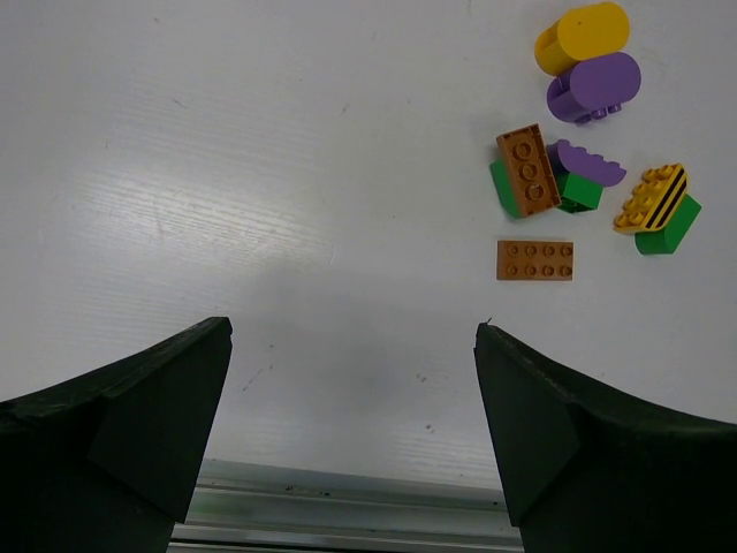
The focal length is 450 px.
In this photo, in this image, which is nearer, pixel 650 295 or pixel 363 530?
pixel 363 530

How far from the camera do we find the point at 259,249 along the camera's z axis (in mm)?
326

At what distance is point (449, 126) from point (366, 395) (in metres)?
0.218

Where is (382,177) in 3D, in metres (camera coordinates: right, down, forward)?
(0.011, -0.077, 0.342)

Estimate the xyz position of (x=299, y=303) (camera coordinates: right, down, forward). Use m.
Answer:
(-0.050, 0.017, 0.333)

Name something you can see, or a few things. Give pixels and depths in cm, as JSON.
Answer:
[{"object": "orange-brown brick", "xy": [527, 171], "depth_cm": 33.9}, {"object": "flat orange-brown plate", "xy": [536, 260], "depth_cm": 36.2}]

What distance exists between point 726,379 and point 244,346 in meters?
0.431

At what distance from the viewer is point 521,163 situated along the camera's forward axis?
337mm

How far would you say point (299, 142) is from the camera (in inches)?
12.94

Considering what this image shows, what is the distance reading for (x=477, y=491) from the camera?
371 millimetres

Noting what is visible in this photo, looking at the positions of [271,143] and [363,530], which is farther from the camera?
[363,530]

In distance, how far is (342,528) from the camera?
1.166 feet

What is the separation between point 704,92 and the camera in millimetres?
397

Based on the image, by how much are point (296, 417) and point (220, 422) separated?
0.055 m

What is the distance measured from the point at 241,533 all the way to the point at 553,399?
0.331 m

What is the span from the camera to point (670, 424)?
0.215 feet

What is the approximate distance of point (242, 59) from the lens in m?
0.319

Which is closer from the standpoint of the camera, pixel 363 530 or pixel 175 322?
pixel 175 322
